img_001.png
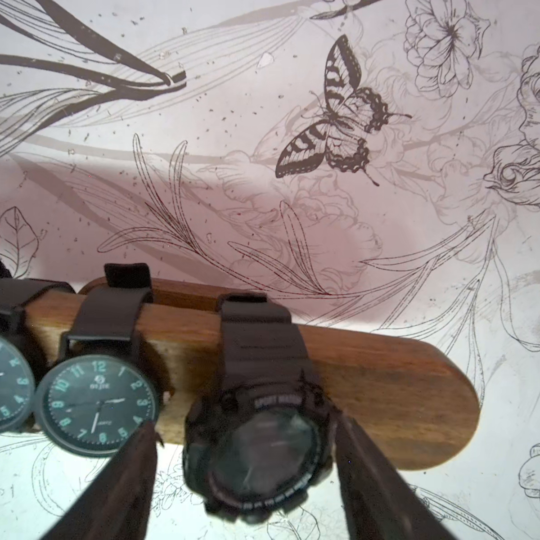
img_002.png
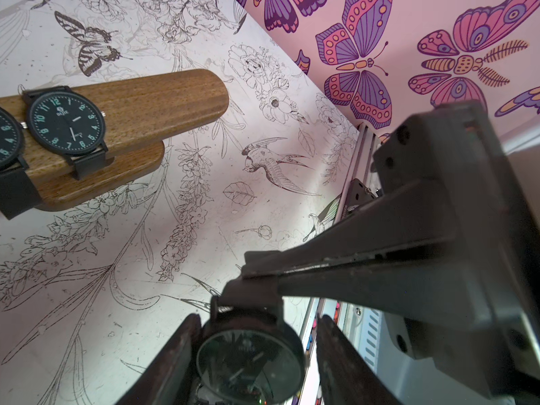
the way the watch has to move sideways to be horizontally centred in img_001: right.
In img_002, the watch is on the left.
